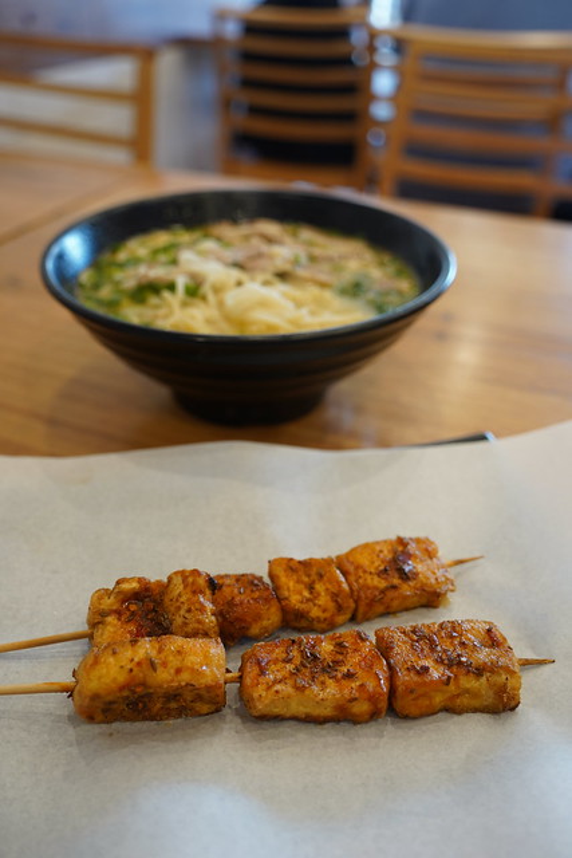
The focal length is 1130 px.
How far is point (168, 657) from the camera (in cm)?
42.5
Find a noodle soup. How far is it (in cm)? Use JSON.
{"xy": [247, 278], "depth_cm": 57.6}
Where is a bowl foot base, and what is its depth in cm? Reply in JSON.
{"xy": [248, 409], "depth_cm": 55.1}
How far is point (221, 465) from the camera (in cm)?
52.2
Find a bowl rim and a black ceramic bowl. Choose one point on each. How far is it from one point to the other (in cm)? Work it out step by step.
Bowl rim: at (245, 339), depth ≈ 48.1 cm
Black ceramic bowl: at (247, 358), depth ≈ 49.0 cm
Gap in the image plane ≈ 0.7 cm
Depth gap = 49.0 − 48.1 = 0.9 cm
Total distance = √(gap in the image plane² + depth gap²) = √(0.7² + 0.9²) = 1.1 cm
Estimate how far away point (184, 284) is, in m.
0.56
